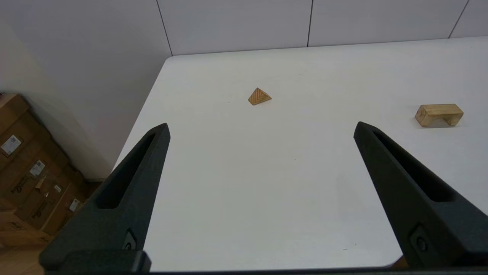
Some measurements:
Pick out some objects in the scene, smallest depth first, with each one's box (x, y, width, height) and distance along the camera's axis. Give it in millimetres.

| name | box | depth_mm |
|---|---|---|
| wooden bridge block | [415, 104, 49, 23] | 437 |
| wooden triangle block | [248, 88, 24, 17] | 524 |
| brown cardboard box | [0, 94, 29, 41] | 858 |
| brown cardboard box | [0, 128, 50, 82] | 869 |
| brown cardboard box | [0, 112, 41, 59] | 873 |
| brown cardboard box | [0, 139, 60, 70] | 886 |
| brown cardboard box | [0, 230, 53, 17] | 1011 |
| brown cardboard box | [41, 184, 45, 51] | 1156 |

